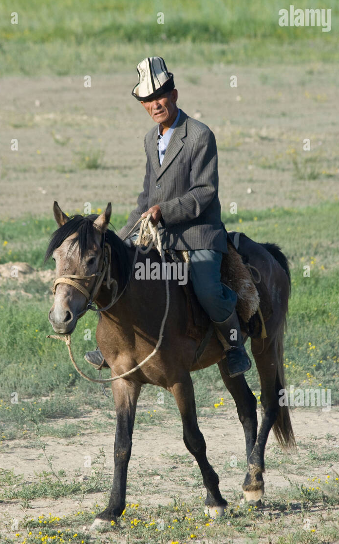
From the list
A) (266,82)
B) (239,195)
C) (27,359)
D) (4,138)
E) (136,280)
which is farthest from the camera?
(266,82)

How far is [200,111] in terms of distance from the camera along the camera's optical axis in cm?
4816

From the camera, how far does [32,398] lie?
1751 cm

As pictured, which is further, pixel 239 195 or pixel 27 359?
pixel 239 195

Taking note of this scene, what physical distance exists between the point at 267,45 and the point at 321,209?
3310 cm

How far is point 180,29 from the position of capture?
67077mm

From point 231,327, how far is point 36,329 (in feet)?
26.7

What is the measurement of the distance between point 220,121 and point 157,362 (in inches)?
1416

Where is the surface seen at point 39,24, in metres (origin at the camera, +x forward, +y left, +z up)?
(71.37, 5.50, 10.48)

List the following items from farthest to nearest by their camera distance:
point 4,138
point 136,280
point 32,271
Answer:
point 4,138 > point 32,271 > point 136,280

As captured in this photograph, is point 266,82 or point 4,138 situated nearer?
point 4,138

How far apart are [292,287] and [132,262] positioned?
40.6ft

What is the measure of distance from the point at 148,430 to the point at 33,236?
13.2m

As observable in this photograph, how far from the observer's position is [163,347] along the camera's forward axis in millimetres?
11385

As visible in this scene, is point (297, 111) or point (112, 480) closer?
point (112, 480)

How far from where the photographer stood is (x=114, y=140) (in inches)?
1746

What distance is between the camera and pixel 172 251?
12.2 metres

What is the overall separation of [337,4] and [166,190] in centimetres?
6925

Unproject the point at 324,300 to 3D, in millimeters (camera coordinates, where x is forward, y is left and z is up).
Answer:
(22148, -2042, -378)

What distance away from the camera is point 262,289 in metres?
13.5

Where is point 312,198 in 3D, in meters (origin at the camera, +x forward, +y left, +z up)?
(35.45, -3.02, 1.55)

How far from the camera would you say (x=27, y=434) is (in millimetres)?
15701

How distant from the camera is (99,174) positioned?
39.0 m
